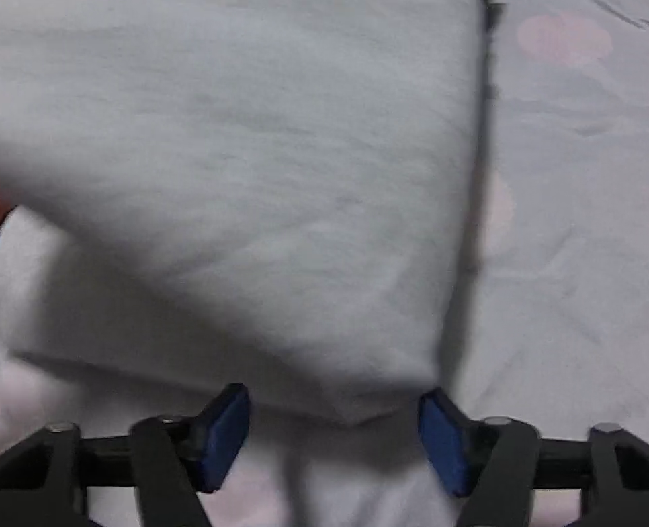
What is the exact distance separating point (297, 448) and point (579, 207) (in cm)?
14.3

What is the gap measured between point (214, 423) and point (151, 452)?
1.7 centimetres

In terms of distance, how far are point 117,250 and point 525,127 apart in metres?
0.189

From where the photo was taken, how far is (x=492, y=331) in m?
0.164

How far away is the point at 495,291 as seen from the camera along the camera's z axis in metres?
0.173

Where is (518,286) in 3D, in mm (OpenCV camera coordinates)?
(70, 8, 171)

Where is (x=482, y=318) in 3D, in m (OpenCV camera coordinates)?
(0.055, 0.019, 0.168)

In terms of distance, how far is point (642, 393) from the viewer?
0.134 m

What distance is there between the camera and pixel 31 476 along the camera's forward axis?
65 millimetres

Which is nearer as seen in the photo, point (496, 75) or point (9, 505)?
point (9, 505)

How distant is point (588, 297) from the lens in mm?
160

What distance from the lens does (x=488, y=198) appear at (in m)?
0.200

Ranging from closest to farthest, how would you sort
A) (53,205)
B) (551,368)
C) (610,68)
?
(53,205) → (551,368) → (610,68)

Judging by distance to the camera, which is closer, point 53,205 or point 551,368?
point 53,205

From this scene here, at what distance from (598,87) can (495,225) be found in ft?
0.379

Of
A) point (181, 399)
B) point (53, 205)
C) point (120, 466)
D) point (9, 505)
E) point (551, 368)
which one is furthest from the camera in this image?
point (181, 399)

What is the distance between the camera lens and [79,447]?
75 mm

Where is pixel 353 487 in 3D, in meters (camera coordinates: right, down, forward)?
(0.009, 0.070, 0.146)

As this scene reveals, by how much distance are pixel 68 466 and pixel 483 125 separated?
0.732 ft

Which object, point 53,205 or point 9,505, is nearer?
point 9,505

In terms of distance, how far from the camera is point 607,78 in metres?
0.228

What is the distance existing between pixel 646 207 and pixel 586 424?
9.8 centimetres

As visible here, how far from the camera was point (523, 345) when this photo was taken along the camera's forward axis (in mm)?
158
